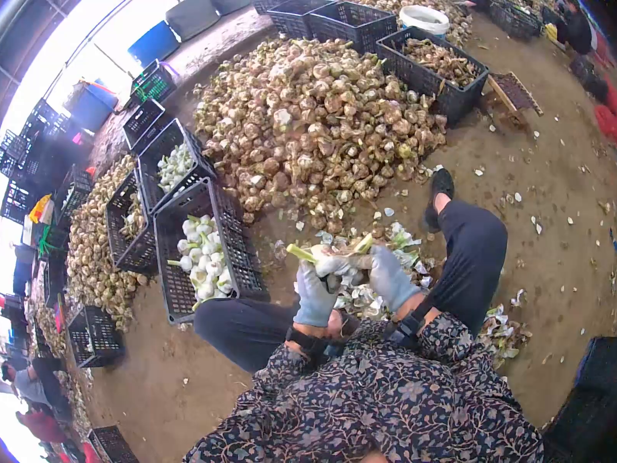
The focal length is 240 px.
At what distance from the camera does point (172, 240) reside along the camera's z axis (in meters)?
0.83

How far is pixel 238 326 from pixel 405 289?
0.38 m

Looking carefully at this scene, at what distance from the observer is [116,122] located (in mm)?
1532

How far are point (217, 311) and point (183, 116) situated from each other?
132.3cm

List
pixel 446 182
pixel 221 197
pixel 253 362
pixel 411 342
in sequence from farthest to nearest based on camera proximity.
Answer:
1. pixel 221 197
2. pixel 446 182
3. pixel 253 362
4. pixel 411 342

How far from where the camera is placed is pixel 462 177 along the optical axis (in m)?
0.74

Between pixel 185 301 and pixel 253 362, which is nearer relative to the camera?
pixel 253 362

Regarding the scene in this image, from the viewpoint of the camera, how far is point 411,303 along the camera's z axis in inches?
14.09

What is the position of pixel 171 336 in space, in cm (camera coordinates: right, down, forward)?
(-63.8, 50.2, 91.0)

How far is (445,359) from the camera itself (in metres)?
0.29

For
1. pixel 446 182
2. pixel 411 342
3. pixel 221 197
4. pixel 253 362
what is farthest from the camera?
pixel 221 197

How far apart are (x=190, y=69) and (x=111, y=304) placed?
5.652 ft

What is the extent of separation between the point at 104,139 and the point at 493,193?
9.690 ft

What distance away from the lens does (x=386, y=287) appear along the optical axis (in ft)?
1.25

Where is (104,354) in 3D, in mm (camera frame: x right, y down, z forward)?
(-1114, 693, 806)

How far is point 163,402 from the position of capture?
783mm

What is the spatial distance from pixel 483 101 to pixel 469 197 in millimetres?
549

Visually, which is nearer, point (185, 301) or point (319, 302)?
point (319, 302)

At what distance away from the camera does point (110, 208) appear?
94.3cm

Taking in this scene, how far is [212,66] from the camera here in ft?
4.30

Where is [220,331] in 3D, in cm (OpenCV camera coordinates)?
(-20.7, 23.9, 50.3)

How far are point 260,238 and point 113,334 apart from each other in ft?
3.39
